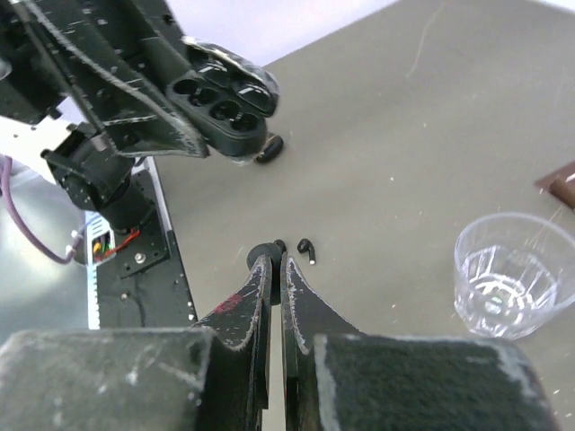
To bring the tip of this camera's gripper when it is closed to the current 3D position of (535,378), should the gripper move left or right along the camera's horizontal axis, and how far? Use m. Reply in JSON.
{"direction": "right", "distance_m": 0.027}

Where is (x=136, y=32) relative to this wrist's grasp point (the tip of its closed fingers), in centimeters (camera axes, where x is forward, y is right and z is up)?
(5.9, -8.6, 13.1)

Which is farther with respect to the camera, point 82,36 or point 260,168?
point 260,168

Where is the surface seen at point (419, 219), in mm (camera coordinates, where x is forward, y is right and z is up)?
(398, 149, -1)

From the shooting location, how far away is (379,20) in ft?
2.290

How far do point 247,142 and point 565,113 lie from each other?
459mm

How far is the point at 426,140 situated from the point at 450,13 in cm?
35.0

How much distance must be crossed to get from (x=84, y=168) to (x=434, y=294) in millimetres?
396

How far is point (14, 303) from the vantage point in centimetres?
48.1

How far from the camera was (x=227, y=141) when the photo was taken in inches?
6.98

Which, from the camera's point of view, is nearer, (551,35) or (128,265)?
(128,265)

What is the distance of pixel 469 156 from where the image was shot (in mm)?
433

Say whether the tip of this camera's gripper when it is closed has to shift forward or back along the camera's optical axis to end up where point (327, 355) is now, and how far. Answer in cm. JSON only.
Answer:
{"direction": "back", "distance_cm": 11.5}

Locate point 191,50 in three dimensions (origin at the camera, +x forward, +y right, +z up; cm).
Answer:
(19.2, -5.2, 9.2)

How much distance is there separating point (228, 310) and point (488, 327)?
30.1cm

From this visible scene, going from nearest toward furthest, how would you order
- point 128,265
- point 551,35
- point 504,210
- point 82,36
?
point 82,36
point 504,210
point 128,265
point 551,35

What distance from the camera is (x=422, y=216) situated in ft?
1.310

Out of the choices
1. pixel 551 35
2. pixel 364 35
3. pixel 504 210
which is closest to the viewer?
pixel 504 210

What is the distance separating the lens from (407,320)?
0.335m

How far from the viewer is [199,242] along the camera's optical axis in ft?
1.525

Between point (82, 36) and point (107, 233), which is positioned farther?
point (107, 233)

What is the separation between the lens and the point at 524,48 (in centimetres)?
53.2

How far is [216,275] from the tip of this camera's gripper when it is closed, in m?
0.293

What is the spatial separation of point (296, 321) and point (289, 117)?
53.1 centimetres

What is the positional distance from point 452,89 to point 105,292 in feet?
1.839

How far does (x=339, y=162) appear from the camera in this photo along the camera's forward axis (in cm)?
48.6

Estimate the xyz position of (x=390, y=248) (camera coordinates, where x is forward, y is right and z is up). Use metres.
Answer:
(0.386, 0.113, -0.033)
